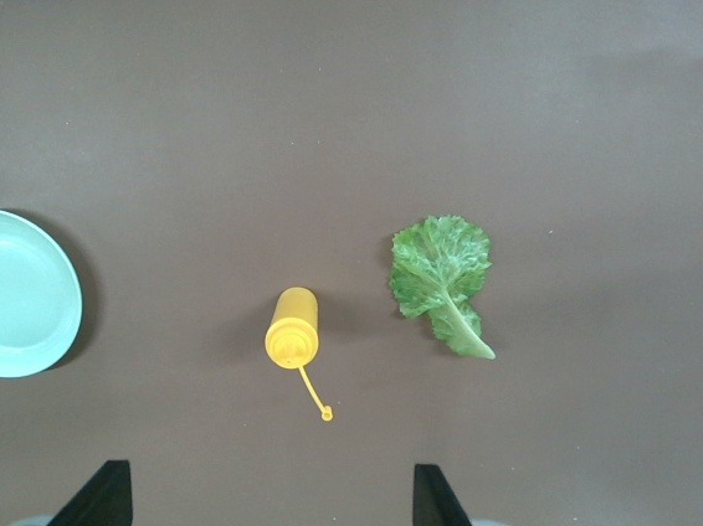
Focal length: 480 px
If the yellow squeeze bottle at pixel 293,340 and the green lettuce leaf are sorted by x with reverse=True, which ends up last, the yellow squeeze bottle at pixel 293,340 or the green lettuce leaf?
The yellow squeeze bottle
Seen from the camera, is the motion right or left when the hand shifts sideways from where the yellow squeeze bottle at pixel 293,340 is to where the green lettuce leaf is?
Right
